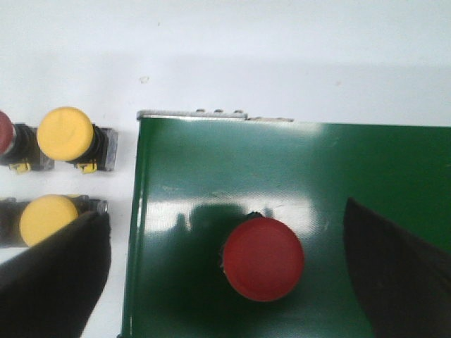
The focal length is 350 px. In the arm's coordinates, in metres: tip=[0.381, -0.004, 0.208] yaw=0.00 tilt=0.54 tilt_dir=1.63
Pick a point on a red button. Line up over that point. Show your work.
Red button: at (262, 258)
Where the gripper would land: (225, 245)
Offset right in the image ≈ 0.016 m
Offset up in the image ≈ -0.005 m
Image right, in the arm's axes = (cos(yaw), sin(yaw)) = (cos(0.00), sin(0.00)) = (1.000, 0.000)
Image up, in the arm's axes = (-sin(yaw), cos(yaw)) = (0.000, 1.000)
Move = offset right × image right + offset up × image up = 0.016 × (1.000, 0.000) + (-0.005) × (0.000, 1.000) = (0.016, -0.005) m
New position = tip + move = (0.381, -0.004) + (0.016, -0.005) = (0.397, -0.009) m
Distance to move = √(0.016² + (-0.005)²) = 0.017 m
Lined up before moving (within 0.02 m)? 0.017 < 0.02, so yes
